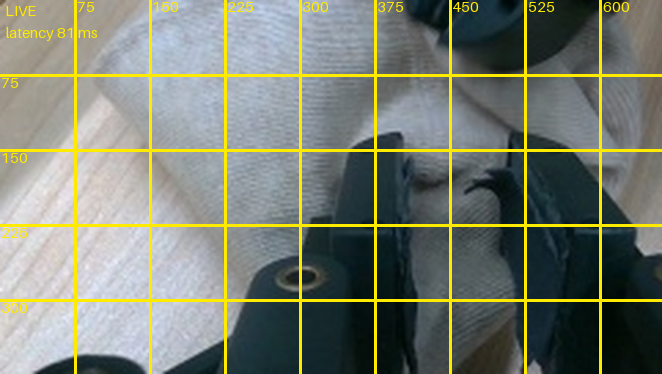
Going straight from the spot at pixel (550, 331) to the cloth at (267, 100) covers 5.8cm.
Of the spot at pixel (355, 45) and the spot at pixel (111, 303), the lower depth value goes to the spot at pixel (355, 45).
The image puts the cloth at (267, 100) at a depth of 10.2cm.
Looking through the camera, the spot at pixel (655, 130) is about 12.7cm away.
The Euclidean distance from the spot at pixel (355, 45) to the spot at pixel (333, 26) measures 0.5cm.
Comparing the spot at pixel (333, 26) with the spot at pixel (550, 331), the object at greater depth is the spot at pixel (333, 26).
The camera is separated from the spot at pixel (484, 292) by 9.3cm.
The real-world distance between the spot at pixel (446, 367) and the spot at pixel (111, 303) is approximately 6.4cm.
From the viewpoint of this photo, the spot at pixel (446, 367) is 9.8cm away.
